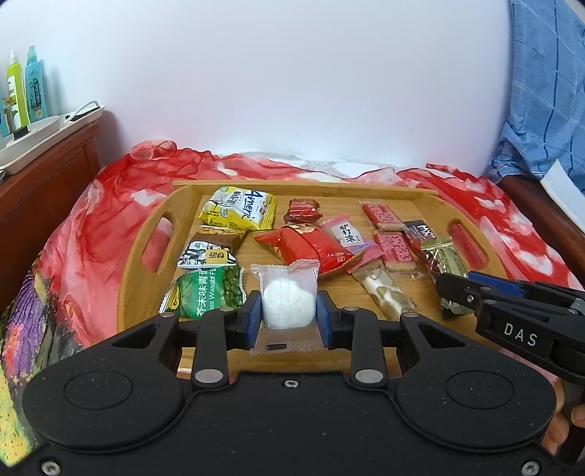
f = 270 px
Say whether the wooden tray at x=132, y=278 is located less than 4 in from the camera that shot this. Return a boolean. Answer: false
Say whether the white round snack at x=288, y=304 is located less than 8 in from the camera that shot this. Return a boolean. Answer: true
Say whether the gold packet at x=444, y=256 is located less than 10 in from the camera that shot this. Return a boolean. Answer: true
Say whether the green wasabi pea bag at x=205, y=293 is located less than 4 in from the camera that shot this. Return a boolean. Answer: false
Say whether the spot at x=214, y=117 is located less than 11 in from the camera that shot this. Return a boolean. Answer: false
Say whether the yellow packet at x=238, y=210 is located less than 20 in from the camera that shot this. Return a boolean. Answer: true
